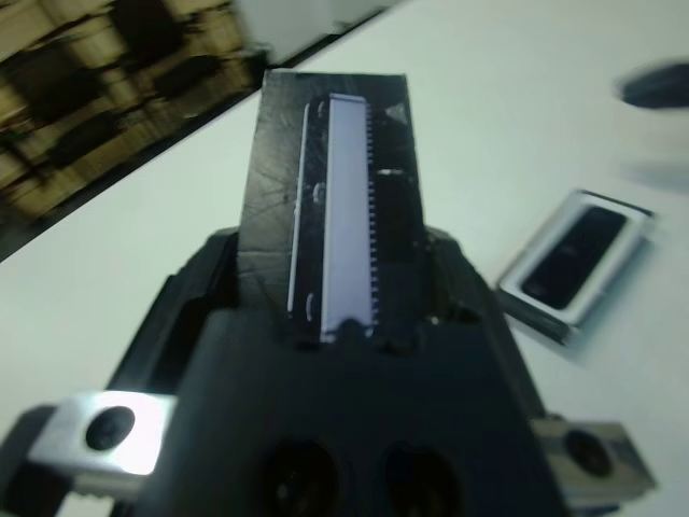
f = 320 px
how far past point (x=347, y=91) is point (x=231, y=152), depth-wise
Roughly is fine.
Roughly 36 cm.
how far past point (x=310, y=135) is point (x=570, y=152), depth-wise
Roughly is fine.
Roughly 17 cm.
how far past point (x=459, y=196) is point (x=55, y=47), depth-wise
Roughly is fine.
Roughly 135 cm.
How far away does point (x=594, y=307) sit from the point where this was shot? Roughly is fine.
Roughly 19 cm from the viewpoint.
